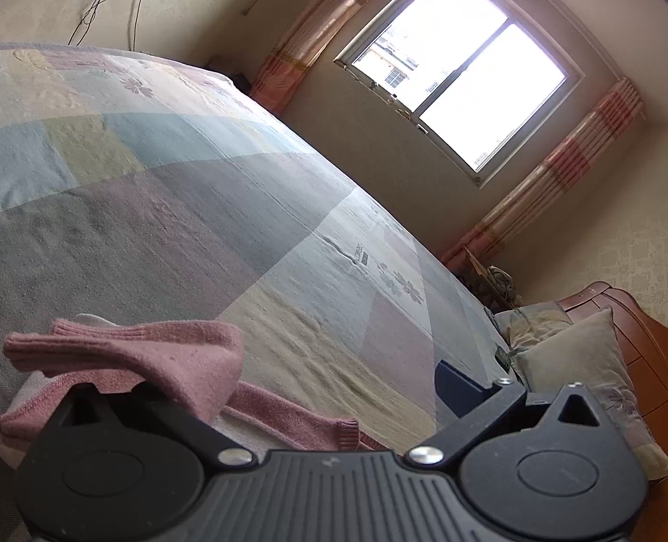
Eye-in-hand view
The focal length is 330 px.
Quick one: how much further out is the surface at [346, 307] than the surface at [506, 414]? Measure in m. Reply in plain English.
The depth of the surface at [346, 307] exceeds that of the surface at [506, 414] by 0.44 m.
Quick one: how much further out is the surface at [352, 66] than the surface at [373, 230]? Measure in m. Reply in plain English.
The depth of the surface at [352, 66] exceeds that of the surface at [373, 230] by 1.07 m.
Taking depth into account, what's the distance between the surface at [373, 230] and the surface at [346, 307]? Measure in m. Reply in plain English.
Measured in 3D, the distance from the surface at [373, 230] to the surface at [346, 307] is 0.51 m.
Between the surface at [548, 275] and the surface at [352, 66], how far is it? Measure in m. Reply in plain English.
The direct distance between the surface at [352, 66] and the surface at [548, 275] works out to 2.01 m.
